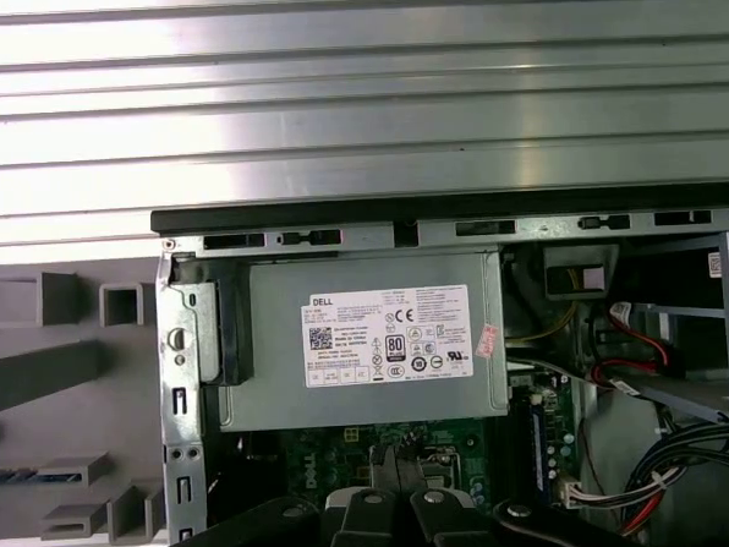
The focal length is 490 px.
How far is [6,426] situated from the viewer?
36.5cm

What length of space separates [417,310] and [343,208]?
5.7cm

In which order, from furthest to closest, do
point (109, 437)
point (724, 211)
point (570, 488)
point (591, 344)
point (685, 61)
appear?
point (685, 61)
point (109, 437)
point (570, 488)
point (591, 344)
point (724, 211)

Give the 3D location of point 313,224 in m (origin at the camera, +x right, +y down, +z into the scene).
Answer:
(-0.022, -0.022, 0.214)

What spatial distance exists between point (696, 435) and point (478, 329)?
0.631ft

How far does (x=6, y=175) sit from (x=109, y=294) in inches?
5.76

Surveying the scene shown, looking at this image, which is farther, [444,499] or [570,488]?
[570,488]

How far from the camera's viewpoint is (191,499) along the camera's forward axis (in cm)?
20.6

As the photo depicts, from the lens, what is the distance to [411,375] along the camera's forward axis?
0.223 meters

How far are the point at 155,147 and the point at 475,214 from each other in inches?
11.02

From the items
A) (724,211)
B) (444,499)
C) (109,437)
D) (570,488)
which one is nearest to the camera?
(444,499)

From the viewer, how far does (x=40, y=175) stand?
379 mm

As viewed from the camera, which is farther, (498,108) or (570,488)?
(498,108)

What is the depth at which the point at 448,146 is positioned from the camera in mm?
386

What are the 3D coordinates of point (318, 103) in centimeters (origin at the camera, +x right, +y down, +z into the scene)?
(-3.6, -13.5, 38.5)

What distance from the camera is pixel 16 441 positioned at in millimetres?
365

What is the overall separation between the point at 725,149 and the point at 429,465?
1.133ft

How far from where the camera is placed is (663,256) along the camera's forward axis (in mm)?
277

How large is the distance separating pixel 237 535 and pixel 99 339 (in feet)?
1.088

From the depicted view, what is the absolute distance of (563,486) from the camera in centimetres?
34.4

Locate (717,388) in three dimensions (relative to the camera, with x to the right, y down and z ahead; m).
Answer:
(0.198, 0.064, 0.268)

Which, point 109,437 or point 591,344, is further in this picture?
point 109,437

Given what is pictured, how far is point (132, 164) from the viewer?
0.380 meters
